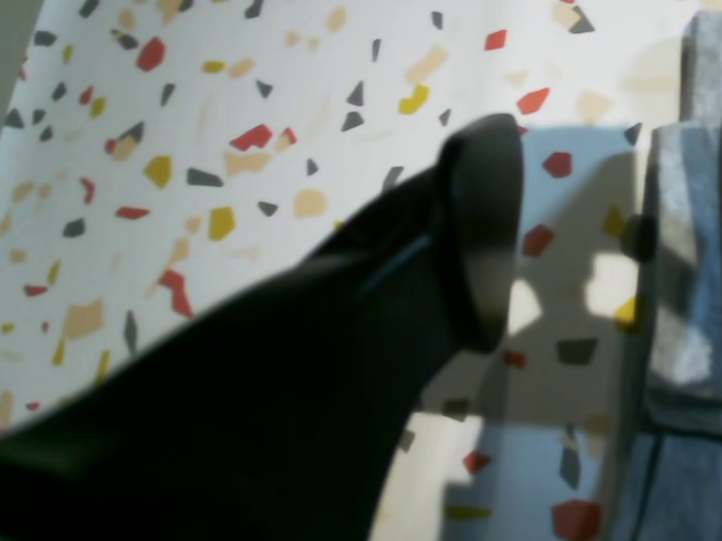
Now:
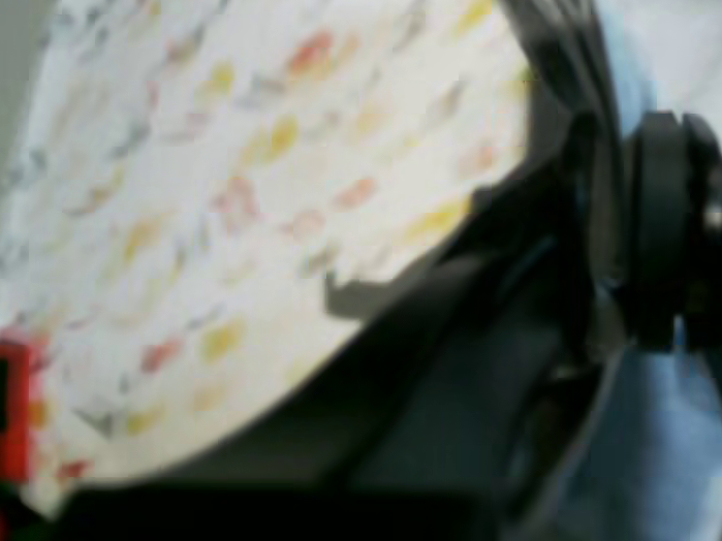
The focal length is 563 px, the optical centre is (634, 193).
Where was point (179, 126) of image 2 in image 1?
[114, 228]
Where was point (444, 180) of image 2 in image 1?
hidden
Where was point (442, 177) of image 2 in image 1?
hidden
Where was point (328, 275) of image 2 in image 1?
hidden
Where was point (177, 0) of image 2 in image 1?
[121, 98]
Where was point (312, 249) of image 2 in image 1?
hidden
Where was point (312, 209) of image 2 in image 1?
hidden
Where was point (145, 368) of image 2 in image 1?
hidden
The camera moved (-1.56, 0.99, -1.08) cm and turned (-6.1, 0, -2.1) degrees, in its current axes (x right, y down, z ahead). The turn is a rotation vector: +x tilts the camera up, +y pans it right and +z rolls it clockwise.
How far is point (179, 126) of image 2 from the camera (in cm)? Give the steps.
Same point in image 1: (114, 228)
Lens distortion: too large to triangulate
Estimated depth ~ 21.1 cm
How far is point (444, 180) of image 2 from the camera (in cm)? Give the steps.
Same point in image 1: hidden, so can't triangulate
Estimated depth ~ 18.8 cm
